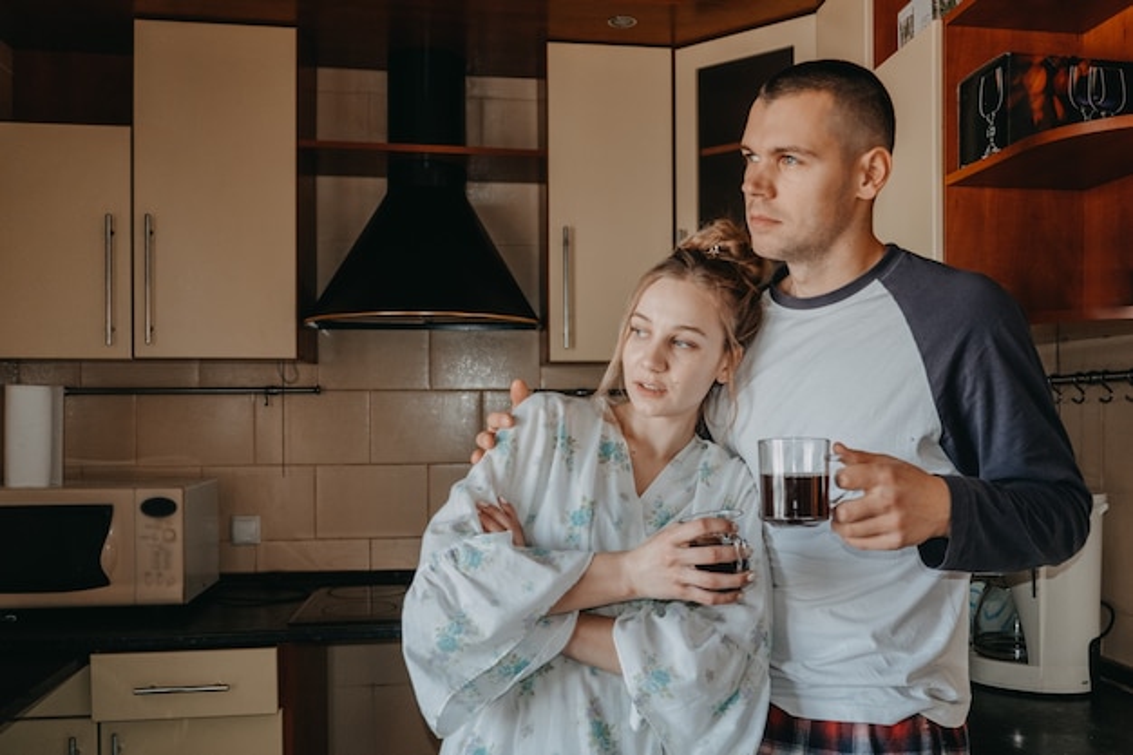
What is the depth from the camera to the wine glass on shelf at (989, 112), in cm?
188.0
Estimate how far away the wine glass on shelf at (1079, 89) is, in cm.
185.6
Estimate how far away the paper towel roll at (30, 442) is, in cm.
263.9
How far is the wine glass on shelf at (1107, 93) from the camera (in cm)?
185.6
